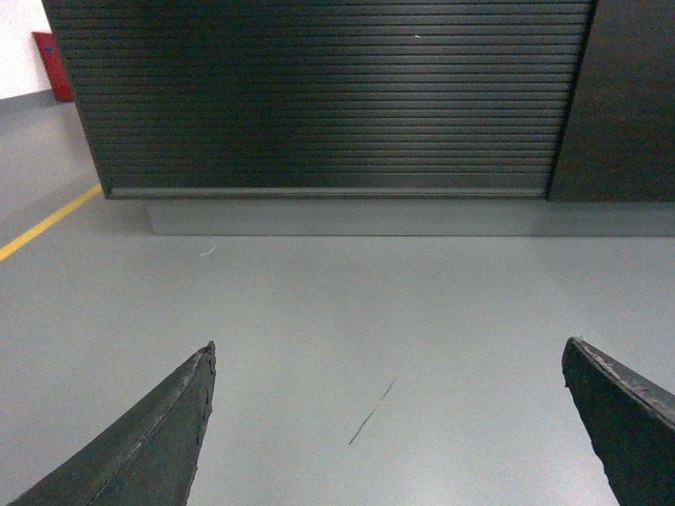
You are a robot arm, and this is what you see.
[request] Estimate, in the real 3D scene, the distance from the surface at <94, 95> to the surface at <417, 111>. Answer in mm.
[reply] About 834 millimeters apart.
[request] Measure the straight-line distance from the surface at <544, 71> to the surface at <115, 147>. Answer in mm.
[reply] Looks like 1136 millimeters.
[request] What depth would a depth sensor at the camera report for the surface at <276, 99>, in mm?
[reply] 1098 millimeters or so.
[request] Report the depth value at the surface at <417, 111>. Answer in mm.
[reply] 1097 millimeters.
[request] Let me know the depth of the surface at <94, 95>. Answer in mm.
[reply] 1106 millimeters.
